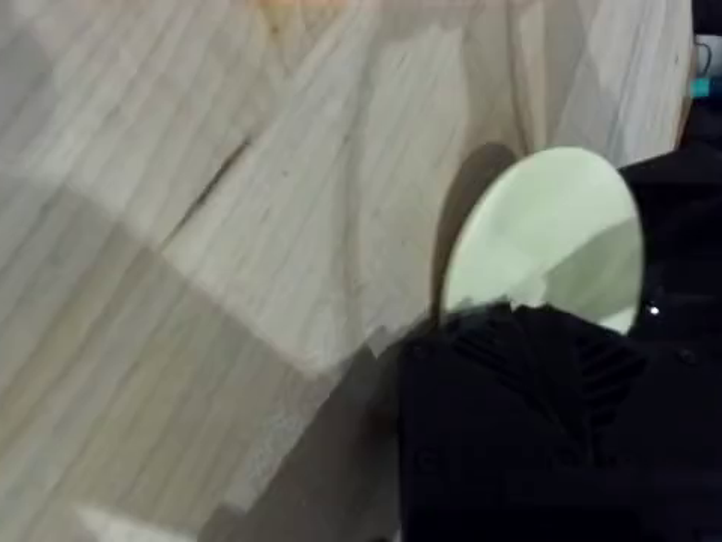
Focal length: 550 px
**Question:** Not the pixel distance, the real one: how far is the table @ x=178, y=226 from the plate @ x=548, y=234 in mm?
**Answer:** 139 millimeters

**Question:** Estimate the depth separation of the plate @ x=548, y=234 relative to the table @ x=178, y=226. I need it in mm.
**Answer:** 93 millimeters

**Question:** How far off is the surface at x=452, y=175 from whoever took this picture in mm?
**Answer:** 182 millimeters

